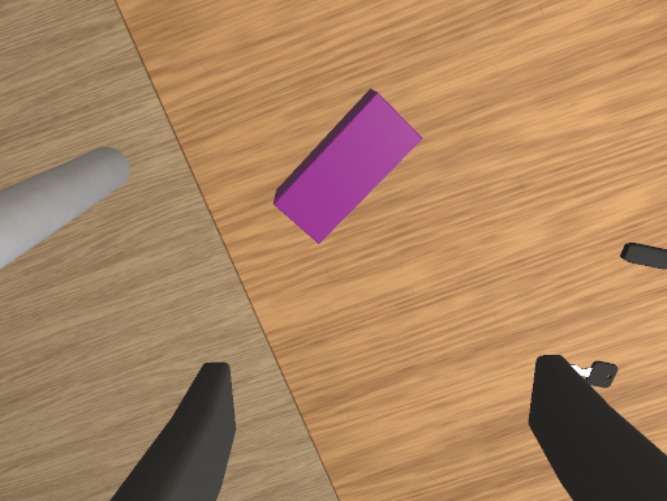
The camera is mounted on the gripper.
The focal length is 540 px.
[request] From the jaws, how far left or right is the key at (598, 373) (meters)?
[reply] 0.224 right
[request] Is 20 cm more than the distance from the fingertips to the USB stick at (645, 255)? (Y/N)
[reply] N
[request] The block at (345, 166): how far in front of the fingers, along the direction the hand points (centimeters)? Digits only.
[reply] 25.6
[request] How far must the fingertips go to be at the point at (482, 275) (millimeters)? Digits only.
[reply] 338
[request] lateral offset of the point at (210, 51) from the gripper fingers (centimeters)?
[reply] 9.3 left
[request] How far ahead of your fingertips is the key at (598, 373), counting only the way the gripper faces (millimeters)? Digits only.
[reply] 303
